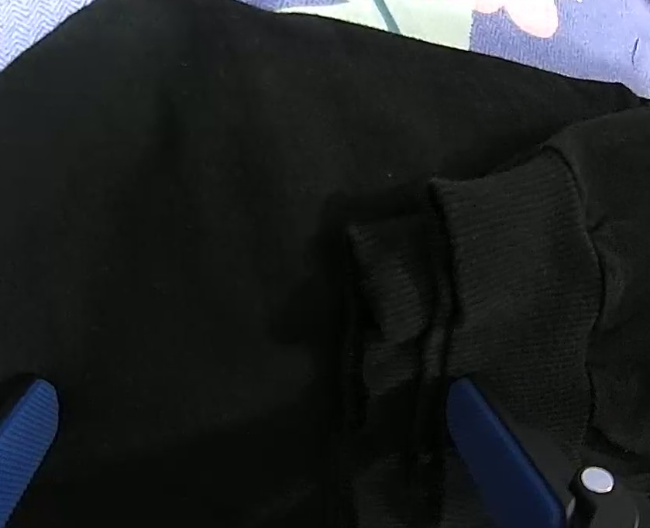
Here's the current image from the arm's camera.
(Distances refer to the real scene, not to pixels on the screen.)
Report the point-to-point distance between the spot at pixel <480, 241> and the spot at pixel <266, 402>. Answer in a sentence.

Between the spot at pixel <480, 241> and the spot at pixel <266, 402>, the distance is 7.0 cm.

Say the depth of the spot at pixel <321, 67>. Answer in a sentence.

The z-distance from the camera to the spot at pixel <321, 67> is 13.7 cm.

depth of the spot at pixel <480, 241>
Answer in a sentence.

The spot at pixel <480, 241> appears at a camera distance of 11.8 cm.

Report the depth value at the spot at pixel <53, 170>. Answer in a sentence.

Seen from the camera, the spot at pixel <53, 170> lies at a depth of 11.3 cm.

Find the distance between the spot at pixel <91, 157> and the camera. Answer in a sentence.

The camera's distance to the spot at pixel <91, 157> comes out to 11.6 cm.

In this picture, how far from the camera is the spot at pixel <266, 402>? Answer in a sentence.

From the lens, the spot at pixel <266, 402> is about 12.3 cm away.

